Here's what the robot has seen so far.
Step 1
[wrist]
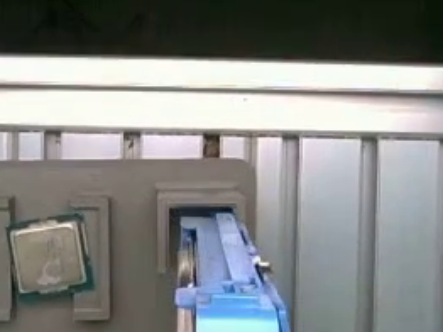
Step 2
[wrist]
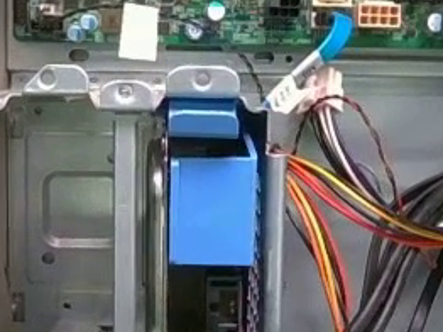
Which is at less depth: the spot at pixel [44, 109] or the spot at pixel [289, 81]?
the spot at pixel [289, 81]

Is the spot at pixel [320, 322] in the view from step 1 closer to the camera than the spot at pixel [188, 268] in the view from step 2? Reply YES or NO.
NO

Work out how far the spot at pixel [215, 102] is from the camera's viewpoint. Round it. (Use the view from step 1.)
about 0.33 m

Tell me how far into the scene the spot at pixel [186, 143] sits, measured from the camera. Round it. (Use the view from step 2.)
about 0.16 m

